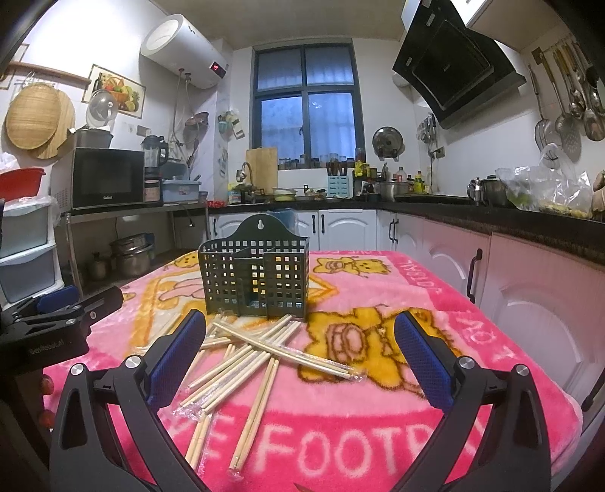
Work out how far pixel (171, 321) is from the camera's viewpoint. Report lengths in centimetres. A rough figure will do.
33 cm
Which is at a greater distance from the camera, the chopsticks near (246, 360) or the holder near (257, 273)?
The holder
Camera distance of pixel (187, 426), in centimetres? A rough figure will do.
14 cm
From where this photo was taken, how far away is pixel (312, 119), in centimetres? A rough figure will do.
213 cm
Estimate the true distance between the holder near (257, 273) and the chopsticks near (246, 360). Report lengths in centimetres. A rough figure will do.
15 cm
Need to know if pixel (183, 230) is further from the camera than pixel (129, 137). (yes/no)
Yes
Which one is more distant from the lens: pixel (265, 309) or pixel (419, 174)?
Pixel (419, 174)
